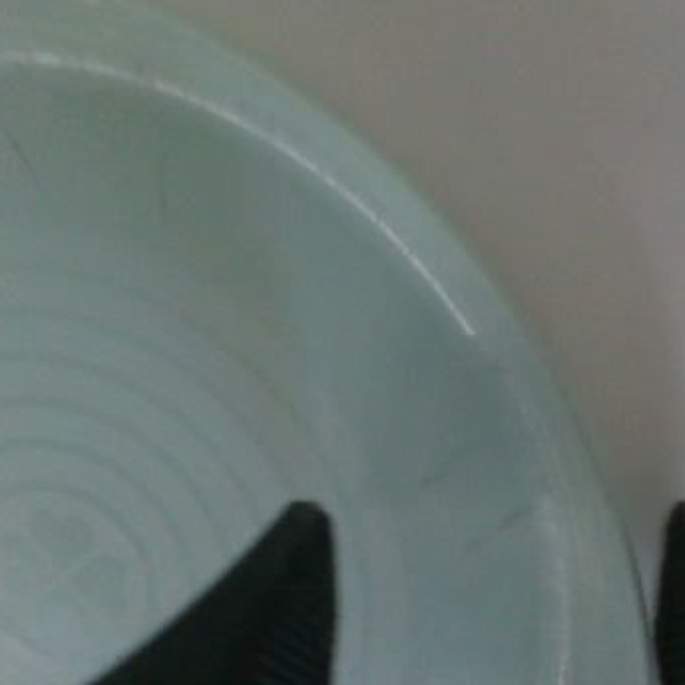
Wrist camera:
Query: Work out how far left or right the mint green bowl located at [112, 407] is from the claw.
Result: left by 6.6 cm
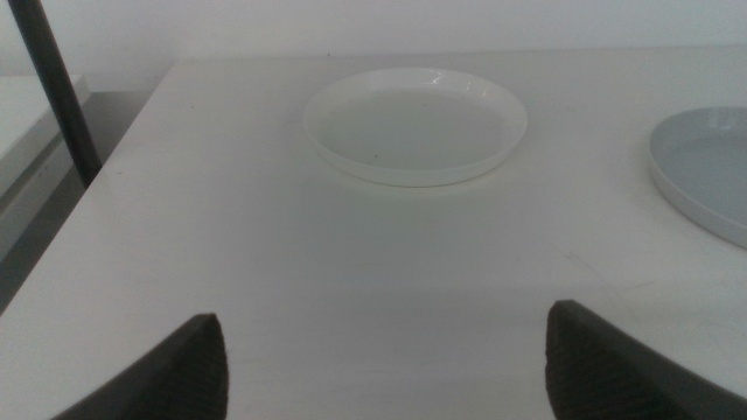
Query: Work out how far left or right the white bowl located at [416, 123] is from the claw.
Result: right by 3.4 cm
